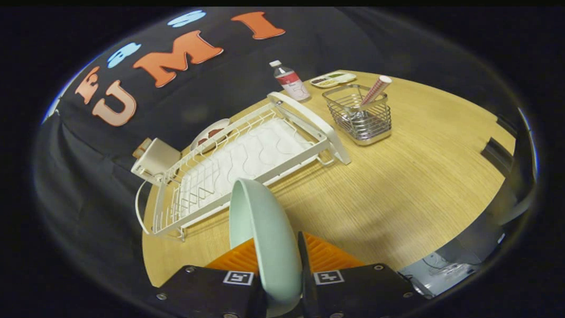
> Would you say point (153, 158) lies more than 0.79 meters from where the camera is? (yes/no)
no
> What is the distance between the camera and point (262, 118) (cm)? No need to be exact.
approx. 52 centimeters
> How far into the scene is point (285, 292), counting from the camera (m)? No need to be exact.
approx. 0.07 meters
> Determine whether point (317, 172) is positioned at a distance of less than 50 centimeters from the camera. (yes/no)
yes
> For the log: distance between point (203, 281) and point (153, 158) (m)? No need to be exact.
approx. 0.60 meters
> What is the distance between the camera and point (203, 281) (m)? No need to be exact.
approx. 0.05 meters
